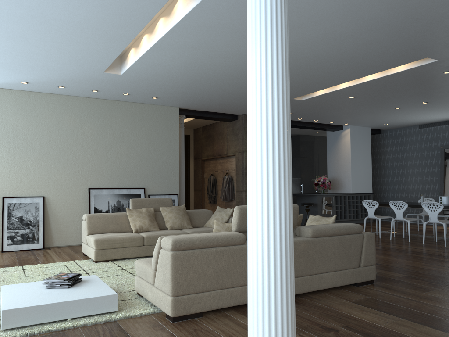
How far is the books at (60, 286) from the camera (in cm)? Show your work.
Edge pixels: (46, 286), (71, 286)
Actual span ≈ 25.3 cm
Span in the image = 71 − 46 = 25 px
Focal length ≈ 390 px
Depth = focal length × actual span / span in the image = 390 × 25.3 / 25 = 394.7 cm
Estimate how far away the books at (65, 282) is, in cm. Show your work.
Edge pixels: (43, 283), (81, 278)
Actual span ≈ 38.1 cm
Span in the image = √((81 − 43)² + (283 − 278)²) = 38 px
Depth = focal length × actual span / span in the image = 390 × 38.1 / 38 = 391.0 cm
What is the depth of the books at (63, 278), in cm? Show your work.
Edge pixels: (42, 281), (81, 274)
Actual span ≈ 39.1 cm
Span in the image = √((81 − 42)² + (281 − 274)²) = 40 px
Depth = focal length × actual span / span in the image = 390 × 39.1 / 40 = 381.2 cm
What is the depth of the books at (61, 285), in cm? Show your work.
Edge pixels: (45, 286), (81, 281)
Actual span ≈ 35.7 cm
Span in the image = √((81 − 45)² + (286 − 281)²) = 36 px
Depth = focal length × actual span / span in the image = 390 × 35.7 / 36 = 386.8 cm
